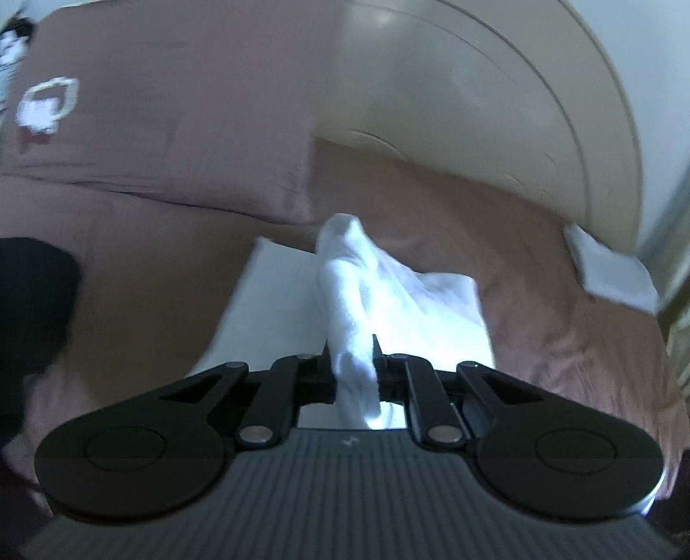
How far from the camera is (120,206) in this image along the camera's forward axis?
343mm

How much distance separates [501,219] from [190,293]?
0.591 metres

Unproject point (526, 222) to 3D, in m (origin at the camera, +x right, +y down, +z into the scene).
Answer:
(0.393, -0.146, 0.637)

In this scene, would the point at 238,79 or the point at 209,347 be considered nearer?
the point at 209,347

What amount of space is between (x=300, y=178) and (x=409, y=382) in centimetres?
39.0

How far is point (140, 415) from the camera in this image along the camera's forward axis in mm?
61

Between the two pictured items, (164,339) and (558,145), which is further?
(558,145)

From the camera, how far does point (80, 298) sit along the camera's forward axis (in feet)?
0.807

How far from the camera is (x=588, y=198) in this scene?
2.239ft

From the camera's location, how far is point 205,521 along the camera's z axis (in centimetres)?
3.8

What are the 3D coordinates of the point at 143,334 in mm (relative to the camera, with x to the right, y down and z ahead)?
(-190, 43, 250)

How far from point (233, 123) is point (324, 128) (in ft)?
1.049

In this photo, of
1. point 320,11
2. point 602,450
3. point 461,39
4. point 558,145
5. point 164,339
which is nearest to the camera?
point 602,450

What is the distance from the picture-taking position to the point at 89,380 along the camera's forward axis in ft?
0.665

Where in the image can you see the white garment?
(345, 296)

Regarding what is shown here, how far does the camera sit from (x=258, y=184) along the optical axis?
397 millimetres

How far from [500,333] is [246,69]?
479 millimetres

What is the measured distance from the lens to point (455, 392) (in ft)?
0.310
